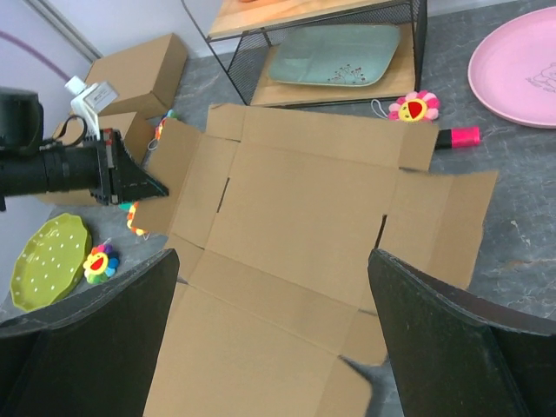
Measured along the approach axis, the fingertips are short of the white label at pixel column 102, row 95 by 302 mm.
